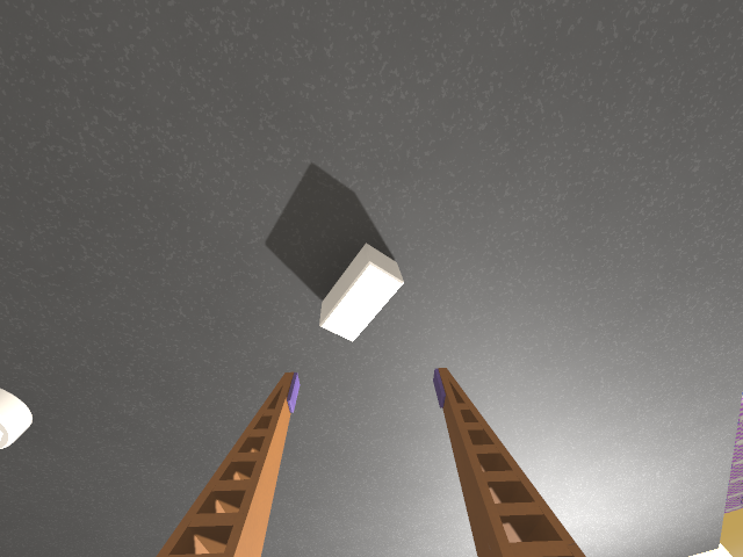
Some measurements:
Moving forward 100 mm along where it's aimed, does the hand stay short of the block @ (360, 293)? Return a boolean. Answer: False
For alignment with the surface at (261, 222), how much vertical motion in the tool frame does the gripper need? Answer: Up by 33 mm
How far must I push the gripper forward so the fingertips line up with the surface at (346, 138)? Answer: About 123 mm
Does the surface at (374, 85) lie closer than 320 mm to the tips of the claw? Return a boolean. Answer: True
